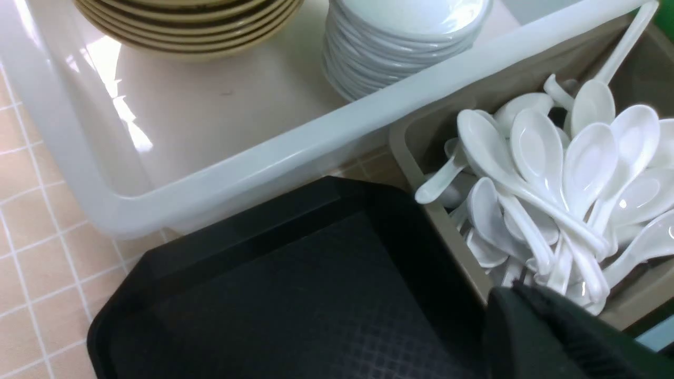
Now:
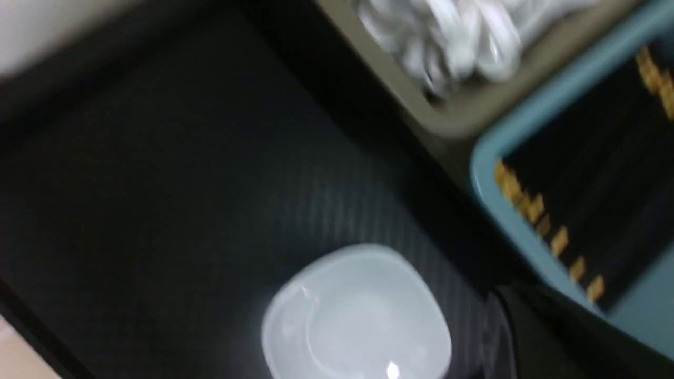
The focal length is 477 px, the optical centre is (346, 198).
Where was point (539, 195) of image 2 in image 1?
out of view
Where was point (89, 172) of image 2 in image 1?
[223, 323]
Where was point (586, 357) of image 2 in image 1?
on the gripper
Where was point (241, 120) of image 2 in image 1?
[353, 303]
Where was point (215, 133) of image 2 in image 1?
[330, 310]
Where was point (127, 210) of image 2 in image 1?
[243, 363]
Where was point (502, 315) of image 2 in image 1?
on the gripper
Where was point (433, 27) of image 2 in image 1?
[536, 265]
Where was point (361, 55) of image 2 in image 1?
[471, 276]
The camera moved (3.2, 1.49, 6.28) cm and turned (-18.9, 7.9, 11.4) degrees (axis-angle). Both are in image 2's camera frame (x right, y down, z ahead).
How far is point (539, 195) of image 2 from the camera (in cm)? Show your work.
Match in image 1: out of view, so can't triangulate
Depth ≈ 41.0 cm
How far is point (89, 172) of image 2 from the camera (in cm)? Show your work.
Match in image 1: (223, 323)
Lens distortion: small
Without the rotation = (223, 323) rotated by (18.9, -7.9, -11.4) degrees = (168, 194)
Parallax in x = 168 − 89 = 79 px
Pixels from centre = 168 − 346 = -178 px
Depth = (focal length × move right − pixels from centre × move ahead) ÷ parallax = (477 × 3.2 − (-178) × 6.28) ÷ 79 = (1526.4 − (-1117.84)) ÷ 79 = 2644.24 ÷ 79 = 33.5 cm
